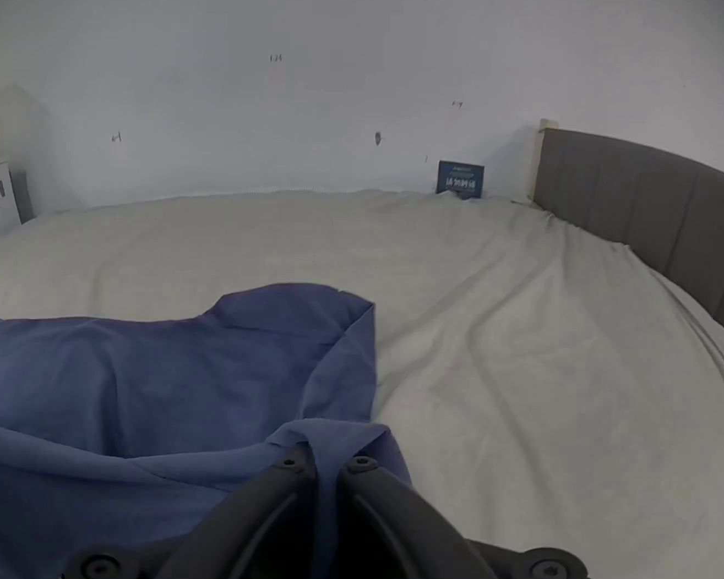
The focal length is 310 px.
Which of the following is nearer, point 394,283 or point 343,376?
point 343,376

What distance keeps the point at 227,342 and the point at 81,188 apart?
1.35m

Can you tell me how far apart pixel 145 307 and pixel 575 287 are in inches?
25.04

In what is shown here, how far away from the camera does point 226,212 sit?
69.8 cm

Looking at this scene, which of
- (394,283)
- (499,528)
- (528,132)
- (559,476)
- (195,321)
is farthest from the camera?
(528,132)

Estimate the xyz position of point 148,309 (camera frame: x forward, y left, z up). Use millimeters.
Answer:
(327, 264, -20)

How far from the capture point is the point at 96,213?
30.57 inches

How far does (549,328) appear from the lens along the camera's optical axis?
349 mm

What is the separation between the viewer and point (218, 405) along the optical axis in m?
0.21

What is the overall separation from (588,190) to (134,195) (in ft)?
5.16

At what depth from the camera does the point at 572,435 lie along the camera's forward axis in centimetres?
22.0

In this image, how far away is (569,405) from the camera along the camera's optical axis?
0.814 feet

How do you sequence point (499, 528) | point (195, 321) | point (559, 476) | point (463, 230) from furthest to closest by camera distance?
1. point (463, 230)
2. point (195, 321)
3. point (559, 476)
4. point (499, 528)

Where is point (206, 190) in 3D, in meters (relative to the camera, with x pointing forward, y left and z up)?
(1.024, 0.564, 0.378)

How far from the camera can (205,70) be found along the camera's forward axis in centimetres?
82.1

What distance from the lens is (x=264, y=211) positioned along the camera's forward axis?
71.3 cm

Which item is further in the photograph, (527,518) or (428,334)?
(428,334)

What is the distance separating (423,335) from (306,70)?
3.236 ft

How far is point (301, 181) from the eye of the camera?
41.48 inches

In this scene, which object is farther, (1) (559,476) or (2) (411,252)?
(2) (411,252)

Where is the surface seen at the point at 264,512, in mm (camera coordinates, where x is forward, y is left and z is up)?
(61, 23, -55)

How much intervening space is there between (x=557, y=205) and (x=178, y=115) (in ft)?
4.33

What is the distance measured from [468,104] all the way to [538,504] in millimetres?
1167
